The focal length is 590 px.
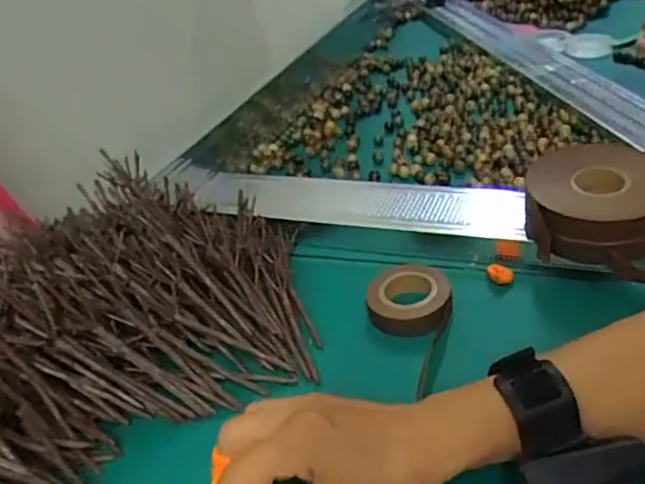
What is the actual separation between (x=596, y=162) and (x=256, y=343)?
0.974 feet

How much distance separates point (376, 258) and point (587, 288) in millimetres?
179

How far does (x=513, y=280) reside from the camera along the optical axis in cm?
45.4

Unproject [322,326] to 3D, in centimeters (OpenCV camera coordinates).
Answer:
(0.1, 6.5, 45.5)

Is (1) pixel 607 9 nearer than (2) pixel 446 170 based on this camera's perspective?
No

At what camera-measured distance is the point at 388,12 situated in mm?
1078

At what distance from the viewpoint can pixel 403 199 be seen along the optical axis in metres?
0.529

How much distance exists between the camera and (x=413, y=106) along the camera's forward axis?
74.2cm

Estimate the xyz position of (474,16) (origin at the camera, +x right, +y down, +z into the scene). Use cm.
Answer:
(24.5, -35.7, 95.5)

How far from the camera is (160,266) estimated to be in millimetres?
459

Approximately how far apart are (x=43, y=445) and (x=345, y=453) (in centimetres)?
21.0

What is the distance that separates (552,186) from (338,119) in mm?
362

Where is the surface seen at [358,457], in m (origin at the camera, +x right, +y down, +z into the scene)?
(0.018, 0.108, 0.290)

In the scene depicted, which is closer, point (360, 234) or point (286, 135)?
point (360, 234)

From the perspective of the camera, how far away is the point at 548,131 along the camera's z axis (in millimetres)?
624

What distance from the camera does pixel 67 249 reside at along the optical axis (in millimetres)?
460

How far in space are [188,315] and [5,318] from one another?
11.0 cm

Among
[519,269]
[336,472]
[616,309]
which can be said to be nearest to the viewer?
[336,472]

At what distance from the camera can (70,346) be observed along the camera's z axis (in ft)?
1.320

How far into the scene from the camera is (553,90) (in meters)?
0.683

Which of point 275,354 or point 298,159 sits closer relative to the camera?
point 275,354

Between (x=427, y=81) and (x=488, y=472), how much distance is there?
0.588 metres

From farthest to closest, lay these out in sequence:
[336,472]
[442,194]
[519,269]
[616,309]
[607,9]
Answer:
[607,9] → [442,194] → [519,269] → [616,309] → [336,472]
